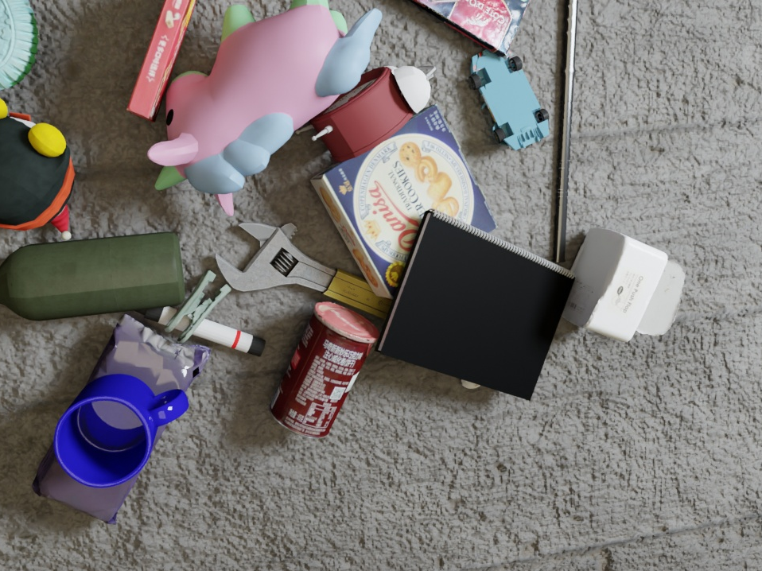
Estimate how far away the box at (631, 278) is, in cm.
79.0
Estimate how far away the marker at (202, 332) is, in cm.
73.7
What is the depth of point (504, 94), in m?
0.744
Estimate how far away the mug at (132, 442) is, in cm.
65.1
